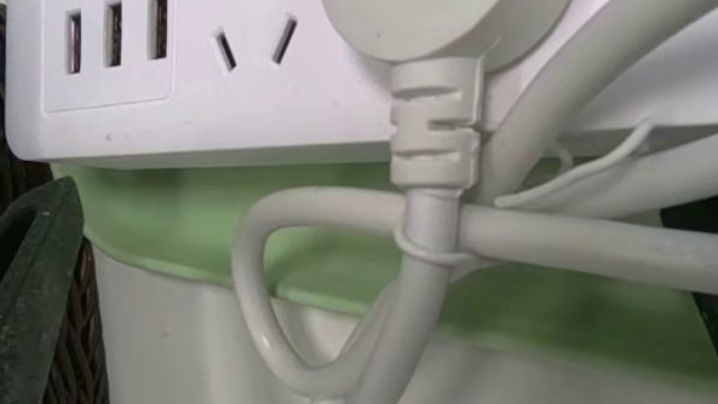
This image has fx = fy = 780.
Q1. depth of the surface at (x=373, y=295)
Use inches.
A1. 6.2 inches

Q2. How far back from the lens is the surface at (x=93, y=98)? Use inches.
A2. 5.5 inches

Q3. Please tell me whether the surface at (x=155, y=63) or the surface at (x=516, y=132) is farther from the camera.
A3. the surface at (x=155, y=63)

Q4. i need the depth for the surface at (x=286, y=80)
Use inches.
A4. 4.4 inches

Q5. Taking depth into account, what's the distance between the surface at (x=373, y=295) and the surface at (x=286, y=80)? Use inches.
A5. 2.3 inches

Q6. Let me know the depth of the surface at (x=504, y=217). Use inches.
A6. 3.4 inches

